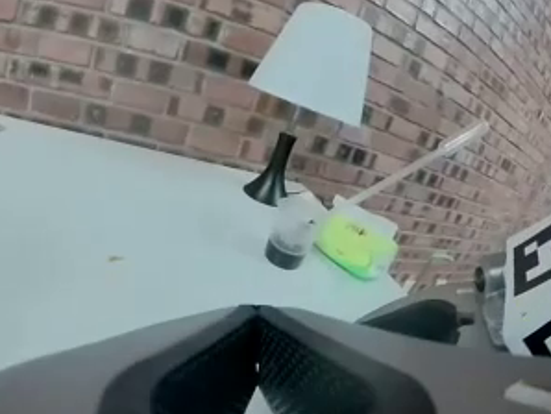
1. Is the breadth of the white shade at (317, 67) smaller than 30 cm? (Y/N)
Y
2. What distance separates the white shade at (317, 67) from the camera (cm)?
40.5 cm
